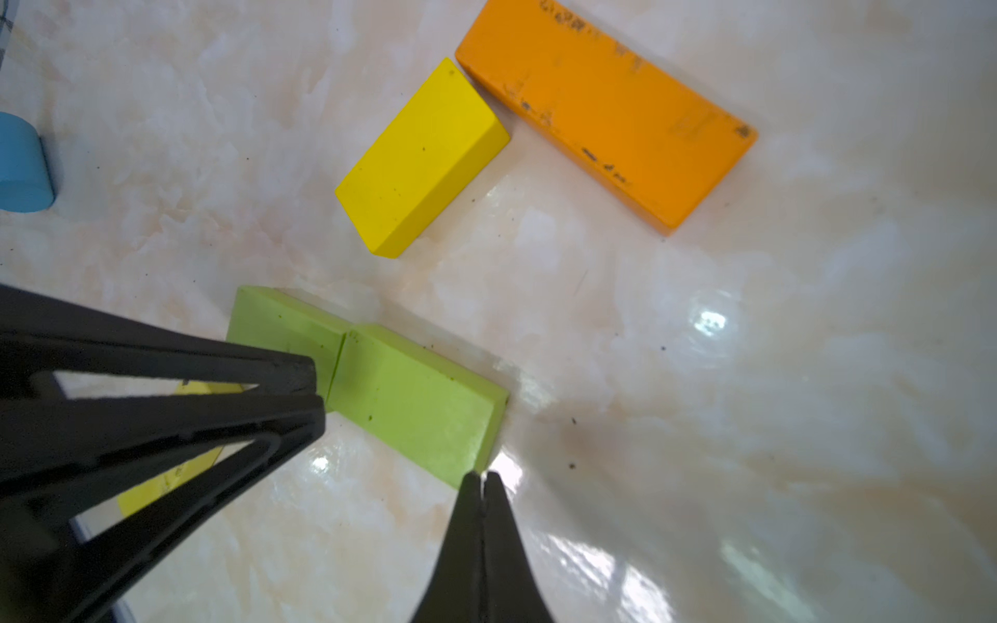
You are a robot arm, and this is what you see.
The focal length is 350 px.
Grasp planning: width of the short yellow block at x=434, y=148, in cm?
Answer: 3.3 centimeters.
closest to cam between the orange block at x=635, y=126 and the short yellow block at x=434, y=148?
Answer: The orange block.
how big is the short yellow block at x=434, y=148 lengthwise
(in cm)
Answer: 5.9 centimeters.
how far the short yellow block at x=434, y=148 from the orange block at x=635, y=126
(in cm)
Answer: 6.2 centimeters.
